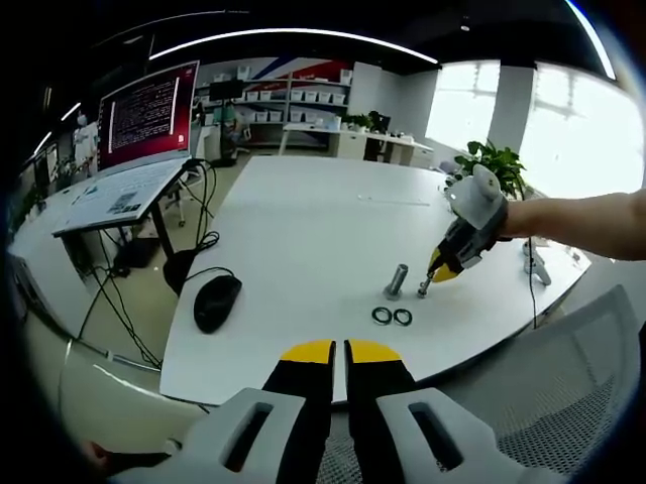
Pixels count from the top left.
Which is farther away in this picture, point <262, 150> or point <456, 265>? Answer in a sentence. -> In this photo, of point <262, 150> and point <456, 265>, the more distant one is point <262, 150>.
Next: point <366, 78> or point <329, 123>, which is closer to the camera? Answer in a sentence. -> Comparing how far point <366, 78> and point <329, 123> are from the camera, the nearer is point <329, 123>.
How far is point <489, 246> from me, looking through this camera (m)? A rough figure will do. Answer in a sentence. -> Point <489, 246> lies at roughly 0.3 m from the camera.
Point <359, 98>: more than 8 m from the lens or not? -> No
Can you tell how far point <343, 162> is from the camera (m)? A rough figure will do. Answer in a sentence. -> The z-distance from the camera to point <343, 162> is 1.1 m.
Please estimate how far point <359, 98> lies from point <262, 150>. (in m) A rough figure will do. Answer in a sentence. -> The direct distance between point <359, 98> and point <262, 150> works out to 2.7 m.
What distance separates point <456, 265> from point <343, 162> (m)? A rough figure will do. Answer in a sentence. -> Taking depth into account, point <456, 265> and point <343, 162> are 1.0 m apart.
From point <366, 78>, how far is point <489, 246> (m)? A rough figure will do. Answer in a sentence. -> The distance of point <366, 78> from point <489, 246> is about 5.7 m.
